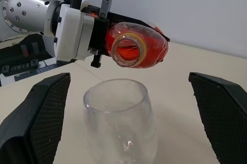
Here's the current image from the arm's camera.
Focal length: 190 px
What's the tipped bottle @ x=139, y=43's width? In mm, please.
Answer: around 47mm
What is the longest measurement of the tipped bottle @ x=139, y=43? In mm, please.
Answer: around 68mm
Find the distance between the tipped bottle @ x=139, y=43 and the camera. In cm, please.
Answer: around 18.1cm
